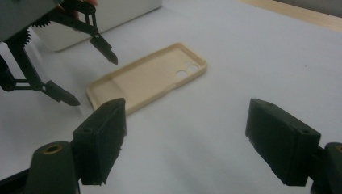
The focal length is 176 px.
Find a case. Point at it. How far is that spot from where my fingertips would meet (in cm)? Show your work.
Where the fingertips would meet: pixel (184, 107), depth ≈ 11.2 cm
Case: pixel (149, 76), depth ≈ 26.2 cm
Ahead = object depth − fingertip depth = 26.2 − 11.2 = 15.0 cm
Right of the fingertips ≈ -4.0 cm
Down from the fingertips ≈ -3.7 cm
Distance = √(ahead² + right² + down²) = √(15.0² + (-4.0)² + (-3.7)²) = 16.0 cm
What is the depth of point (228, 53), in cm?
28.0
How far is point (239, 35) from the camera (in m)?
0.308
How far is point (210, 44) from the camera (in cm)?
29.9
